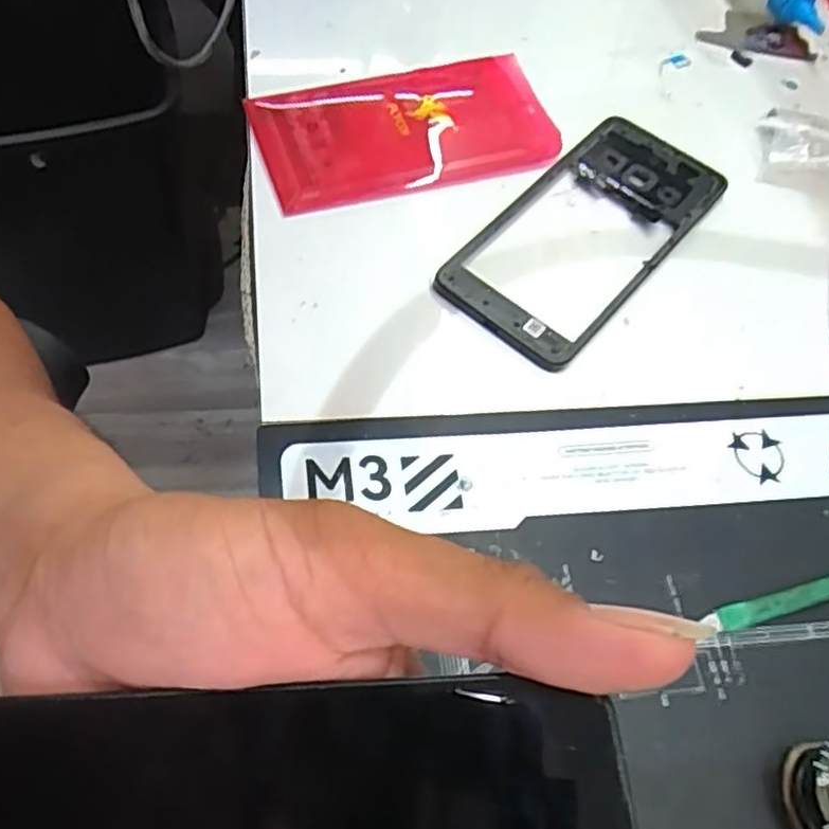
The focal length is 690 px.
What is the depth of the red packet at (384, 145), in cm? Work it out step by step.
Opposite edges: (261, 159), (542, 105)
Physical span ≈ 15.7 cm
Span in pixels = sqrt((542 - 261)^2 + (159 - 105)^2) = 286 px
Distance from the camera = focal length * physical span / span in pixels = 690 * 15.7 / 286 = 37.9 cm
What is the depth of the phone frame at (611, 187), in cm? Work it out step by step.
Opposite edges: (669, 144), (494, 335)
Physical span ≈ 13.2 cm
Span in pixels = sqrt((669 - 494)^2 + (335 - 144)^2) = 259 px
Distance from the camera = focal length * physical span / span in pixels = 690 * 13.2 / 259 = 35.2 cm
